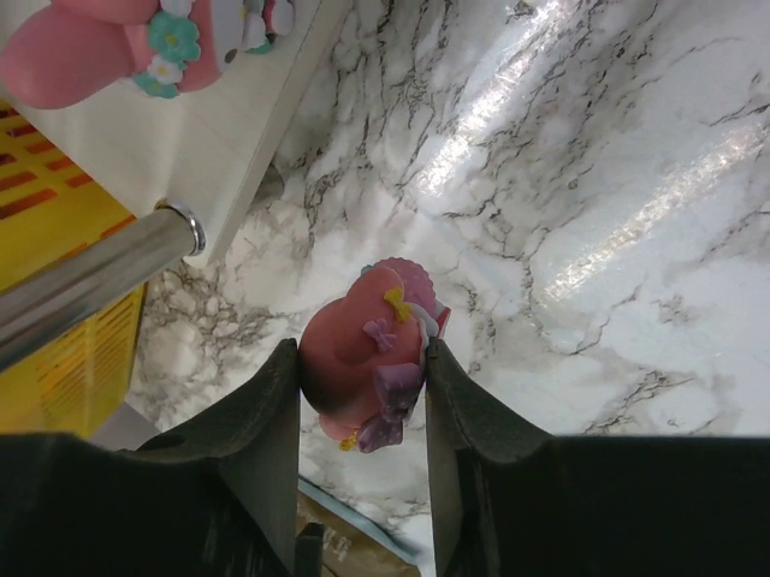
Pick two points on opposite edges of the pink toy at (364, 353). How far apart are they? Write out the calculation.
Actual size ≈ 6.7 cm
Edges: (333, 437), (401, 258)
Apparent size = √((401 - 333)² + (437 - 258)²) = 191 px
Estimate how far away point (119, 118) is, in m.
0.204
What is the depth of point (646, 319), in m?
0.217
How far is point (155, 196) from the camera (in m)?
0.223
